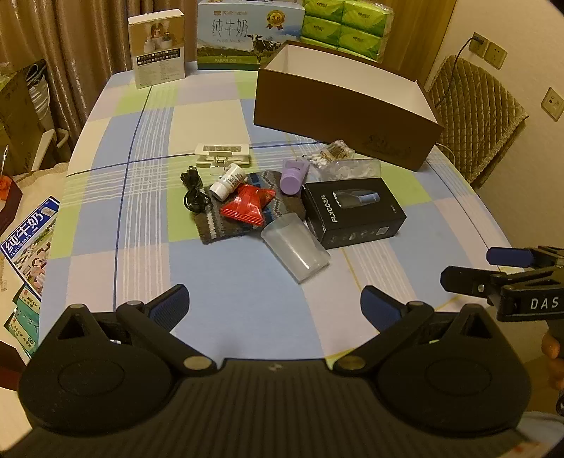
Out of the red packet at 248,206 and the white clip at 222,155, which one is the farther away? white clip
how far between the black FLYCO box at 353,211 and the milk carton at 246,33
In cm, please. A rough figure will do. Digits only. 55
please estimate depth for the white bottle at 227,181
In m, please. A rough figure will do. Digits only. 0.33
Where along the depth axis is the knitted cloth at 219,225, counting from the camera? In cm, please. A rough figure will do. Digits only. 31
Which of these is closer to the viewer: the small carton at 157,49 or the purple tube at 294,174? purple tube
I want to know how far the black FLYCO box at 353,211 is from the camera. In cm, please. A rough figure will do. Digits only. 32
